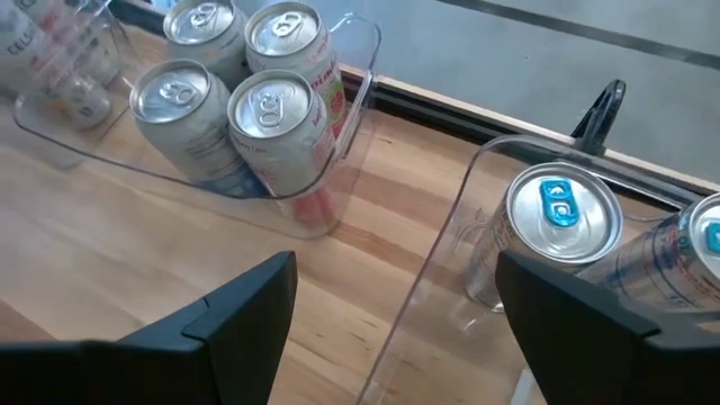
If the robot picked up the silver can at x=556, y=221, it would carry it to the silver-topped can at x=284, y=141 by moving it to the left in the frame.
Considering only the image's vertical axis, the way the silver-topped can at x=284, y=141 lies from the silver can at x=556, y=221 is up.
